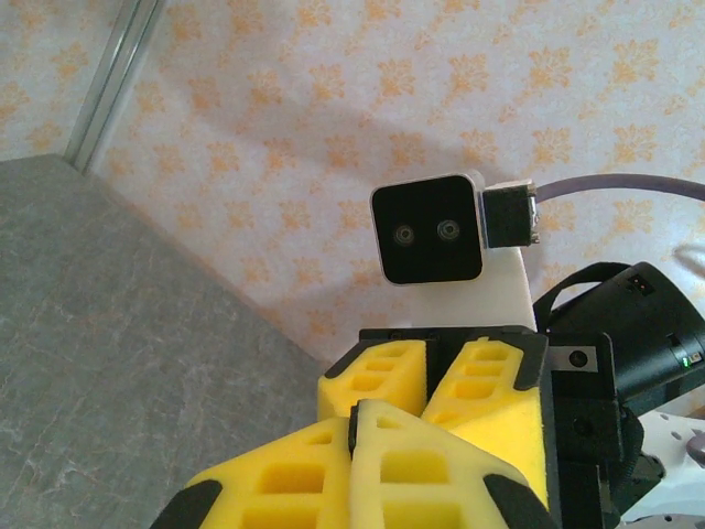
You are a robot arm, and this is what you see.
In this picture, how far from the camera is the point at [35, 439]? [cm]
38.7
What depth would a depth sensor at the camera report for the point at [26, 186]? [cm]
59.2
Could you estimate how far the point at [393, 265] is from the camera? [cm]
18.3
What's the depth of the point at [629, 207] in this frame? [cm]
56.2
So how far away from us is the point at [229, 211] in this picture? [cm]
69.9
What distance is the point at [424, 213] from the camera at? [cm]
17.2
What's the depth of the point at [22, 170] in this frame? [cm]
60.8
